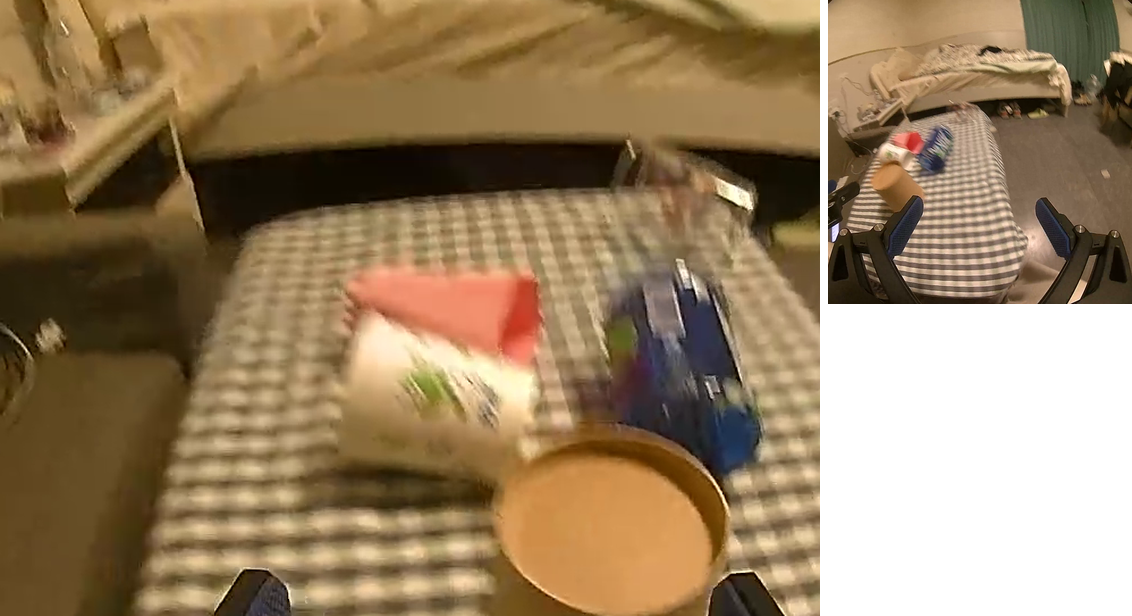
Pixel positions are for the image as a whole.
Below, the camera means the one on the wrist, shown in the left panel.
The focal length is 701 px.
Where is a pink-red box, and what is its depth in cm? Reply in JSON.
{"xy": [455, 302], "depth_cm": 35.1}
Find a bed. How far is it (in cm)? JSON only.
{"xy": [547, 41], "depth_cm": 126.1}
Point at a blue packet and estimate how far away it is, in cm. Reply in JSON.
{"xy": [689, 355], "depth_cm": 30.6}
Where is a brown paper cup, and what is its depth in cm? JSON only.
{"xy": [596, 589], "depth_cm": 19.9}
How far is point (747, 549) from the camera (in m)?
0.302
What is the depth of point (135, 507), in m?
0.647
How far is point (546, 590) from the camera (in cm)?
19.4
